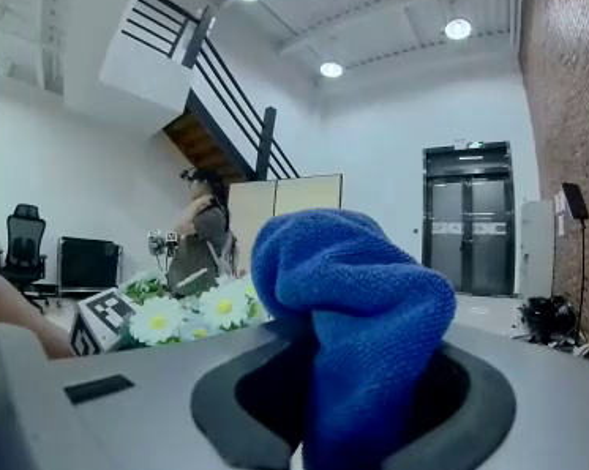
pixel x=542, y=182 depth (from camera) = 273 cm
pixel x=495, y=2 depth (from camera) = 223 cm
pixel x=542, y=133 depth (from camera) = 241 cm
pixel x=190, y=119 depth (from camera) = 324 cm
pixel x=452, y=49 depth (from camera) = 382 cm
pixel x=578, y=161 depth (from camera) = 137 cm
